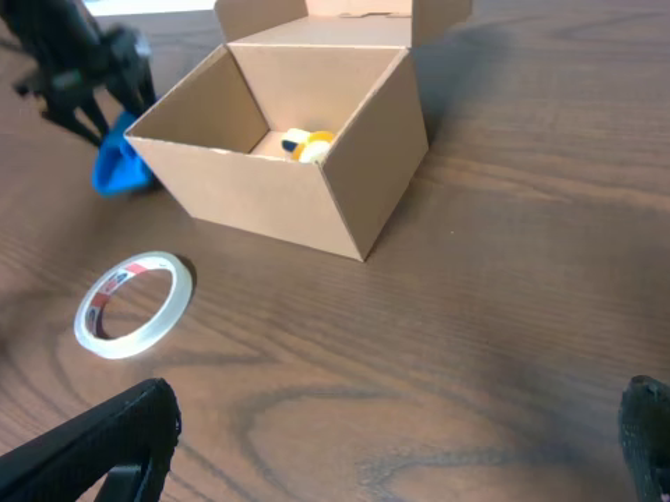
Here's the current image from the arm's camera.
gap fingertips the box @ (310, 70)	36.7 cm.
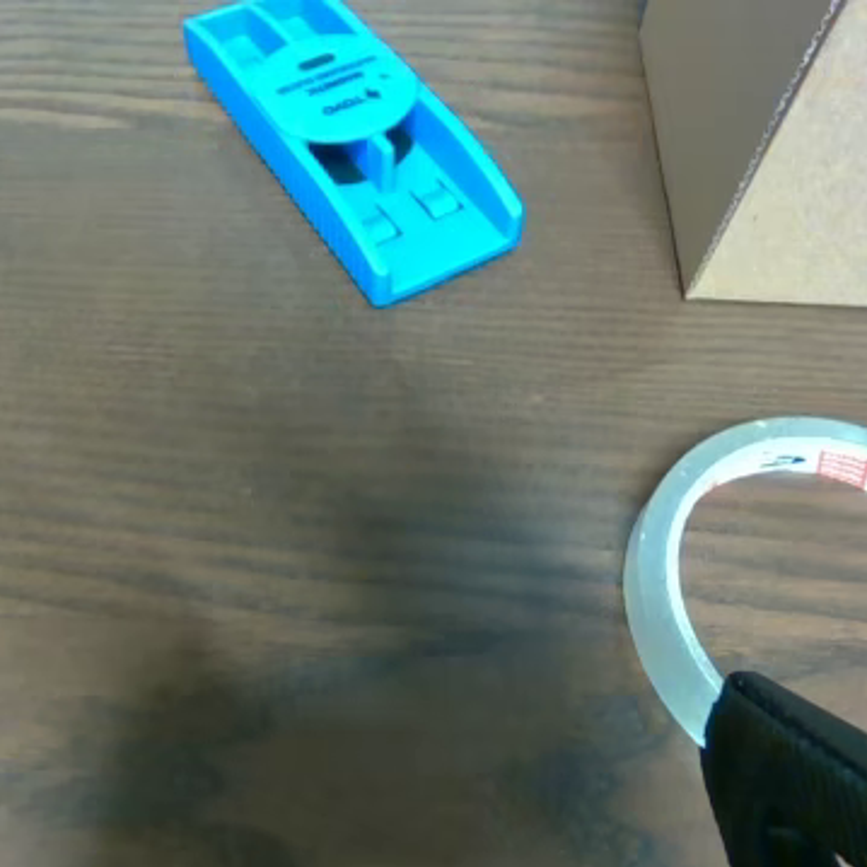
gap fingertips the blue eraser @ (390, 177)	18.8 cm.
